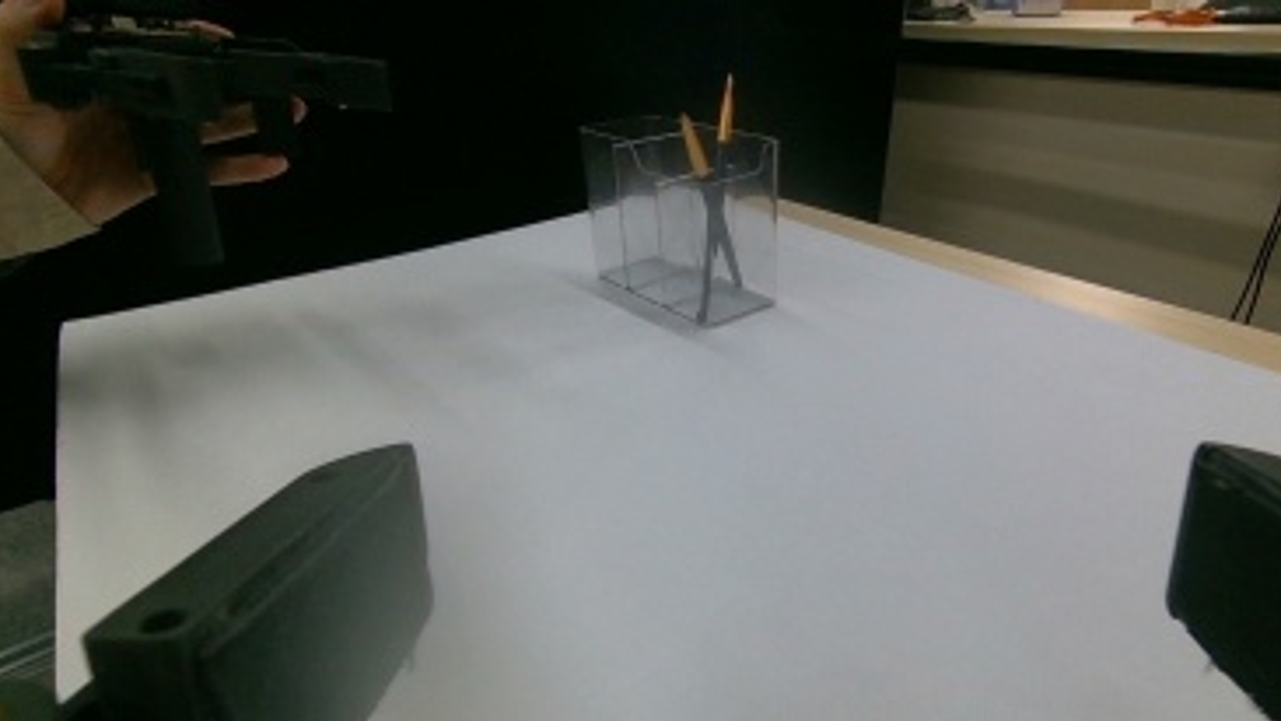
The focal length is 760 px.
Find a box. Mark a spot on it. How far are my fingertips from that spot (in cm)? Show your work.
Where the fingertips would meet: at (786, 463), depth ~ 11.2 cm
Box: at (684, 225), depth ~ 43.0 cm
Forward = object depth - fingertip depth = 43.0 - 11.2 = 31.8 cm
Right of the fingertips ~ -3.3 cm
Down from the fingertips ~ -11.6 cm
Distance = sqrt(forward**2 + right**2 + down**2) = sqrt(31.8**2 + (-3.3)**2 + (-11.6)**2) = 34.0 cm
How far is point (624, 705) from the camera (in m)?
0.22
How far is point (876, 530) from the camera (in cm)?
28.6
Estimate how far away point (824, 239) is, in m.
0.58
